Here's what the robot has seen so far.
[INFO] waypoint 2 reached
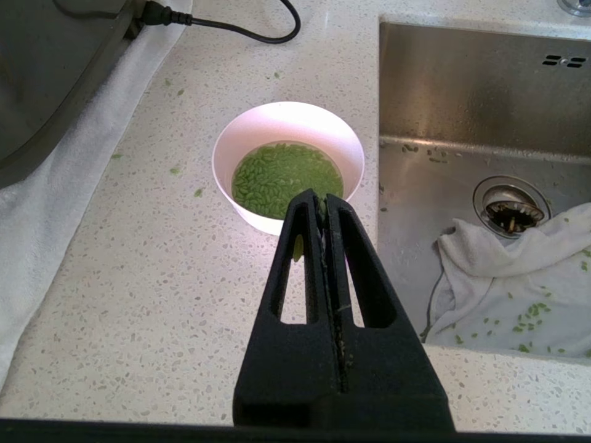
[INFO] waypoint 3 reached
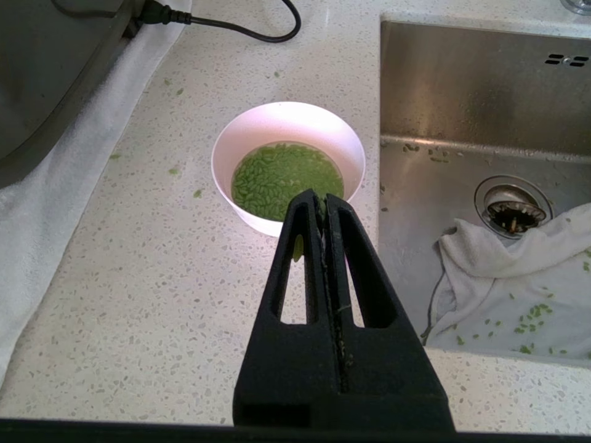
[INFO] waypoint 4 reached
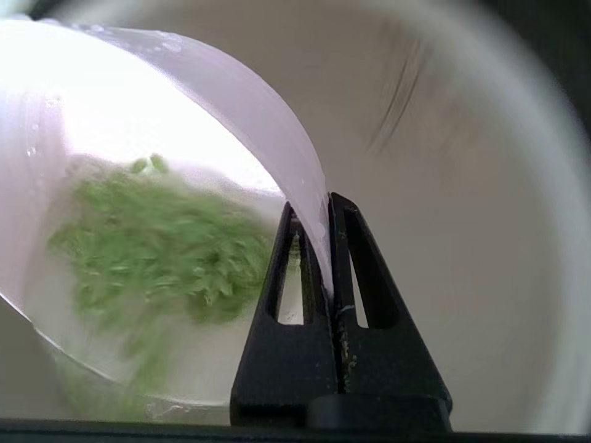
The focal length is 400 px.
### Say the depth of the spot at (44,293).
Approximately 169 mm.

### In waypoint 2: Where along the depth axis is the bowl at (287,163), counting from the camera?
355 mm or so.

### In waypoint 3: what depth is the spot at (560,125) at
Looks like 638 mm.

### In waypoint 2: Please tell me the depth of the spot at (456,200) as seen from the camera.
Around 633 mm.

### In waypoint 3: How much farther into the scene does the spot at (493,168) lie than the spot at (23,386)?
About 391 mm.

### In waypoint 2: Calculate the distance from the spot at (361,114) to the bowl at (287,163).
The distance is about 117 mm.

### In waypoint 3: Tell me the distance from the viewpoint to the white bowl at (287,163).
About 353 mm from the camera.

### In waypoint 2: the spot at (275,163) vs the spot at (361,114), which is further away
I think the spot at (361,114).

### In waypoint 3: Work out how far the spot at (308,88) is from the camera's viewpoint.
436 mm or so.

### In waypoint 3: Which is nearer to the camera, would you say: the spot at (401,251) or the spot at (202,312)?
The spot at (202,312) is closer.

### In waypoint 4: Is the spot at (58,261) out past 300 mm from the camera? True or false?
False

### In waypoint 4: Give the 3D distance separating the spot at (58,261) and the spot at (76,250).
About 9 mm.

